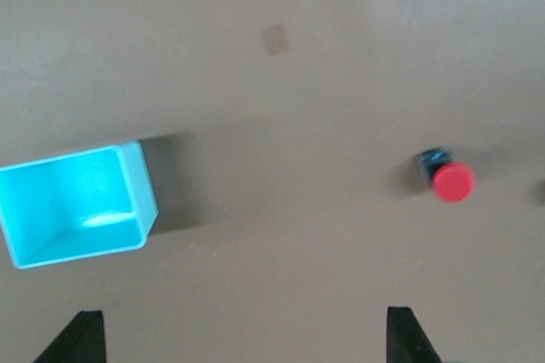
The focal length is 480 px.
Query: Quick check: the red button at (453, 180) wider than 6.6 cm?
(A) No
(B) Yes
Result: A
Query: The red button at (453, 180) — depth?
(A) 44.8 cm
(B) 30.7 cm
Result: A
